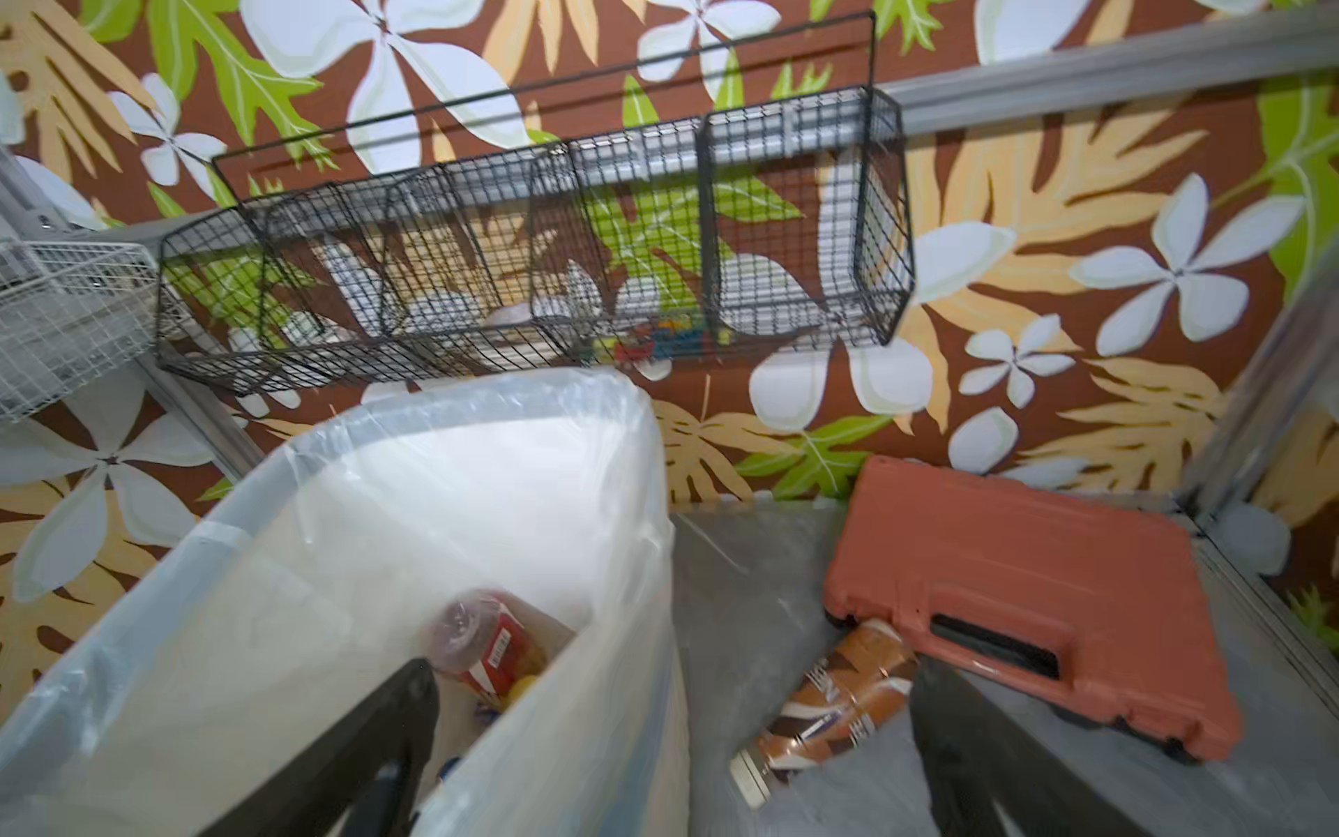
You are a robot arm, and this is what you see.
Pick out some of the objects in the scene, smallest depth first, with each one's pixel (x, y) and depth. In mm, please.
bin with white liner: [326, 570]; 299 mm
brown plastic bottle: [867, 679]; 356 mm
clear jar with red label: [477, 641]; 364 mm
orange plastic tool case: [1098, 613]; 365 mm
black wire basket: [758, 229]; 418 mm

